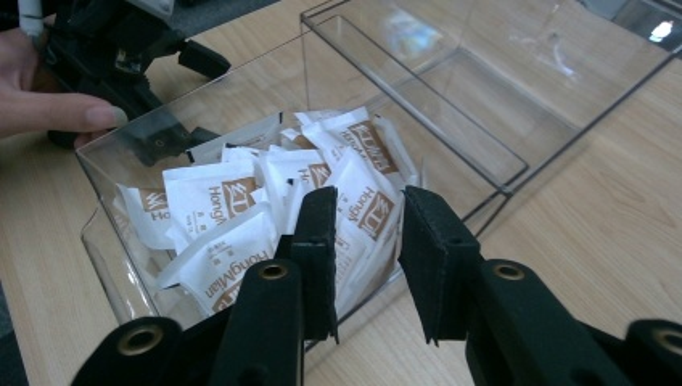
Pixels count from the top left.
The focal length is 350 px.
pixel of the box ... x=451, y=89
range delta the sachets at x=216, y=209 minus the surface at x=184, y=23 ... -113.4 cm
